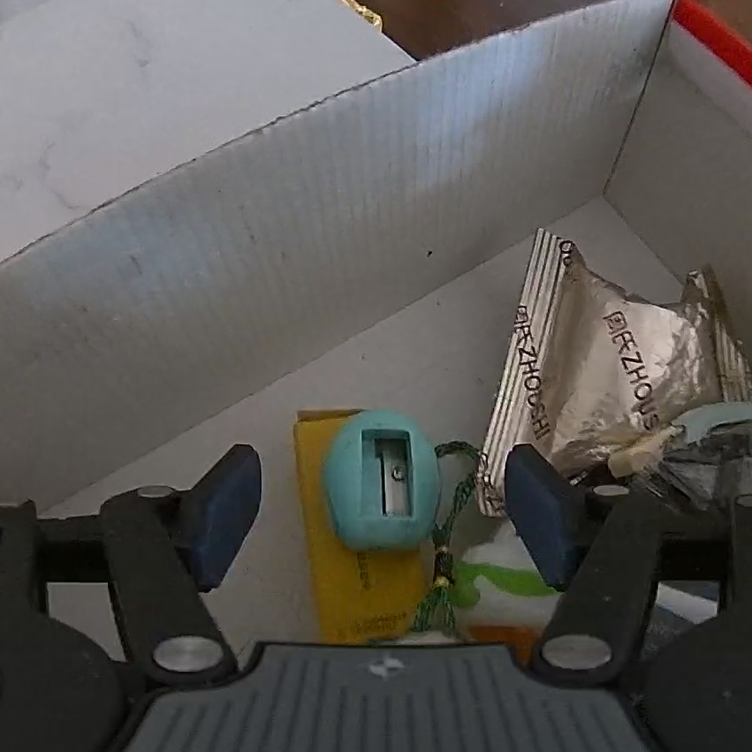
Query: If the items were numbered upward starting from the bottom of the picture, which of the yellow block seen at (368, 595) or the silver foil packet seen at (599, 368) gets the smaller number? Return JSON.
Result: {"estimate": "the yellow block"}
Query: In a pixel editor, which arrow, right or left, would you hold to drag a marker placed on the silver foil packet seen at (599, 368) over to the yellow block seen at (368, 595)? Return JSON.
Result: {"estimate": "left"}
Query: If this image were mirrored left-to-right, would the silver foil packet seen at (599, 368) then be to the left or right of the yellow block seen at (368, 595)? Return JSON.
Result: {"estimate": "left"}
